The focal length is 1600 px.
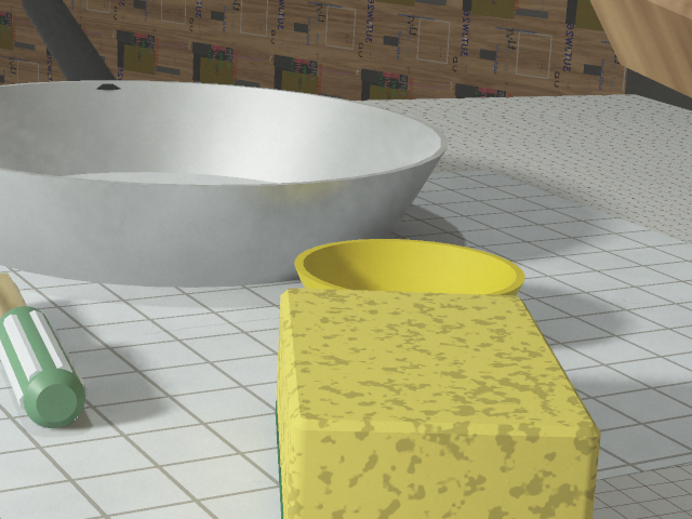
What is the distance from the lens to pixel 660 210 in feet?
2.599

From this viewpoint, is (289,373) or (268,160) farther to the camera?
(268,160)

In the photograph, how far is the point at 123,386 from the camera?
0.505 meters

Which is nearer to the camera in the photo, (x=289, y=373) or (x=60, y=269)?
(x=289, y=373)

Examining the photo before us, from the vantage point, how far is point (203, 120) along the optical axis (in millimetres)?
802

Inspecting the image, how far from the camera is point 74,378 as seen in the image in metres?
0.463

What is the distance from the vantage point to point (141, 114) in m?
0.799

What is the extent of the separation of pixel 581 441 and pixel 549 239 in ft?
1.148

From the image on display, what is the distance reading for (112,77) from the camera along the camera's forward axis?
0.813m

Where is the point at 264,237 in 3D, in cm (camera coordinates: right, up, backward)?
(-3.1, 0.8, -60.7)

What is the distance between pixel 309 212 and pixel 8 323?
143 mm

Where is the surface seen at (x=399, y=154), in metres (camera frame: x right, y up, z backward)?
(0.025, 0.048, -0.737)

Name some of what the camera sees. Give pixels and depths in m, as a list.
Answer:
- pan [160,150]: 0.796 m
- screwdriver [35,359]: 0.471 m

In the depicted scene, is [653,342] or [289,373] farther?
[653,342]

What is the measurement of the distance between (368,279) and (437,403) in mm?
213

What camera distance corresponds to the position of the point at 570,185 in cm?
83.8

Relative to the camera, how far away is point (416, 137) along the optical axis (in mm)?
730
